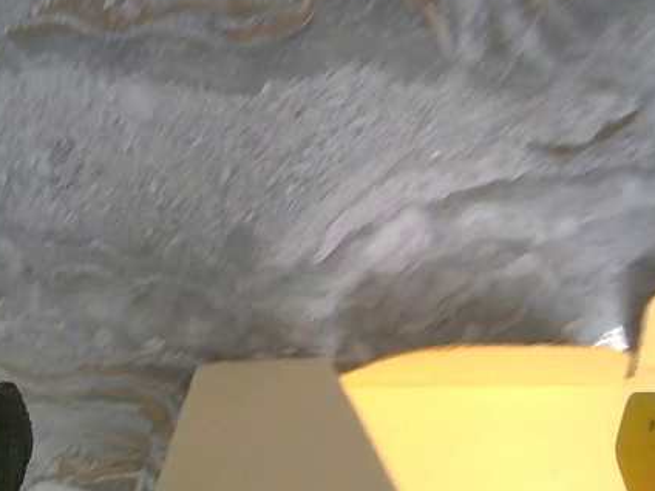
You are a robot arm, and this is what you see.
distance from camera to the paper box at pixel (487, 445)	203 millimetres
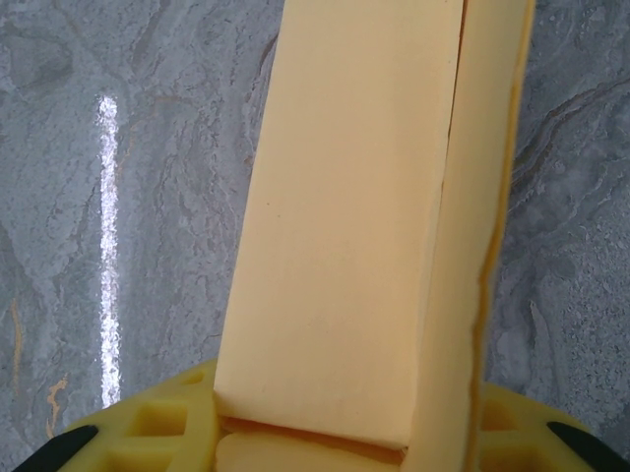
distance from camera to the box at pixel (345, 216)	73 millimetres
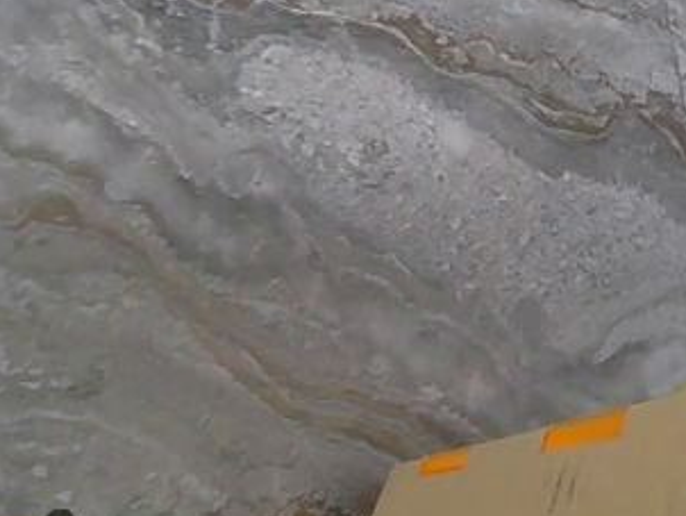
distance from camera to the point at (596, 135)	280 millimetres
